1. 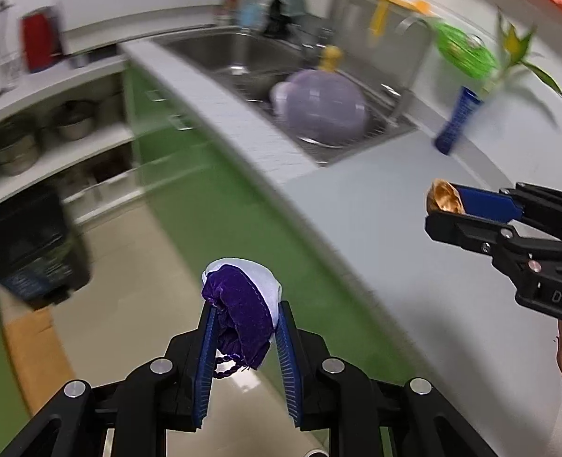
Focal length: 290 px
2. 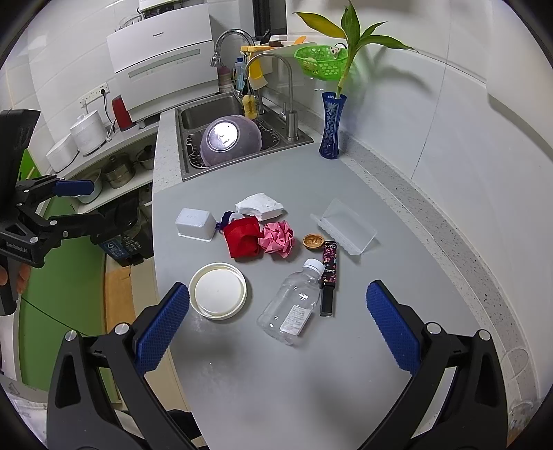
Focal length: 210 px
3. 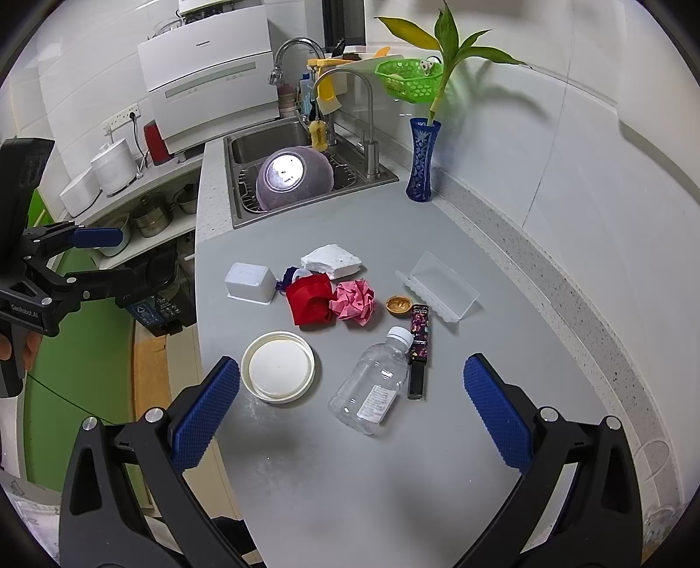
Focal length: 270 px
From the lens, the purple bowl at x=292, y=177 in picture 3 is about 0.58 metres away.
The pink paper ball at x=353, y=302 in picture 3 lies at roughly 0.35 metres from the camera.
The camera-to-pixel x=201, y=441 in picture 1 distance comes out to 0.79 metres.
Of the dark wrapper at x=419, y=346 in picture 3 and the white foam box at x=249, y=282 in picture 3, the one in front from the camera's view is the dark wrapper.
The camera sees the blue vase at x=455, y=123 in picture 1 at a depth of 0.56 metres.
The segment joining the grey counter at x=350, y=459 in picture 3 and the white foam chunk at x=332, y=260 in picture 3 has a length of 0.27 metres.
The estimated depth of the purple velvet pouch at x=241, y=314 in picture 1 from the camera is 0.11 metres.
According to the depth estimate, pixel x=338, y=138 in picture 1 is 0.54 metres from the camera.
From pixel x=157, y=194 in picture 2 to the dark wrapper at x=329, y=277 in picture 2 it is 0.46 metres.
